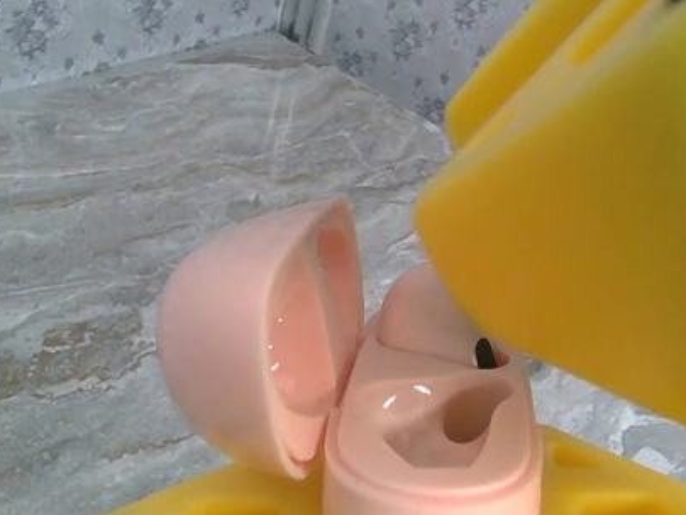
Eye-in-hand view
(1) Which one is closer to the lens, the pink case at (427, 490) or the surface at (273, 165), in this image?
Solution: the pink case at (427, 490)
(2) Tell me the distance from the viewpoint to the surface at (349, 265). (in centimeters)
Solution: ~8.1 cm
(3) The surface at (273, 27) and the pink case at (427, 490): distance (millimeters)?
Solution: ~773 mm
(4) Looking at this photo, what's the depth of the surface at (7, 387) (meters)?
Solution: ~0.336 m
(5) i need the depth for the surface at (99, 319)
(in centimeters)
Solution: ~37.8 cm
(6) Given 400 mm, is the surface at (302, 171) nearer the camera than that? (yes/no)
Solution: no
